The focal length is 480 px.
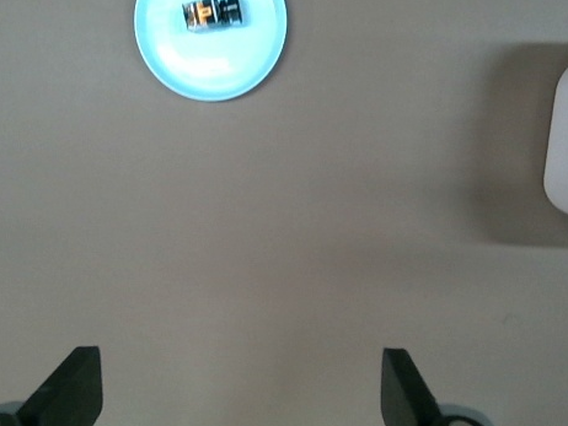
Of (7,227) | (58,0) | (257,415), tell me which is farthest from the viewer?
(257,415)

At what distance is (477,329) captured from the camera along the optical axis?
0.662 m

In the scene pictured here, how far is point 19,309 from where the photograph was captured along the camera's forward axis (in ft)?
2.167

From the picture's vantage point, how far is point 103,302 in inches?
25.88

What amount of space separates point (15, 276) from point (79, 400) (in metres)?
0.605

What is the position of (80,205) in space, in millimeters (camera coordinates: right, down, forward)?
(-272, -10, 628)

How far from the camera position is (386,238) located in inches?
25.02

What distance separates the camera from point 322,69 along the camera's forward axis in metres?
0.590

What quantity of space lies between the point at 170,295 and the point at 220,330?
0.085 meters

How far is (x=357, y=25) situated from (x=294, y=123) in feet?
0.467

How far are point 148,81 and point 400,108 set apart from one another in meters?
0.321

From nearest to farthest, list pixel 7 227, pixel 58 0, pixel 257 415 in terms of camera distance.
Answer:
1. pixel 58 0
2. pixel 7 227
3. pixel 257 415

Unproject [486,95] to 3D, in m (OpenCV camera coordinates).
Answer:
(0.253, -0.148, 0.596)

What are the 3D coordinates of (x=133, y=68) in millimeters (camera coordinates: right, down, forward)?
(-191, -184, 591)

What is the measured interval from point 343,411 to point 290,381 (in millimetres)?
89

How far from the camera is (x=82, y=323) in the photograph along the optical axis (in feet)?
2.178

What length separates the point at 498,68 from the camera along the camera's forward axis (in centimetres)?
58.8

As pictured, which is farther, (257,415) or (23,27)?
(257,415)

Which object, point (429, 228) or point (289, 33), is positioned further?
point (429, 228)

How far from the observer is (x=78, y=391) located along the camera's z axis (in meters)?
0.133

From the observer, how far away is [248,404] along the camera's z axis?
688 millimetres

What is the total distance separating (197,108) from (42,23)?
221 mm

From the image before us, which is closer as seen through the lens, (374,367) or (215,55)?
(215,55)
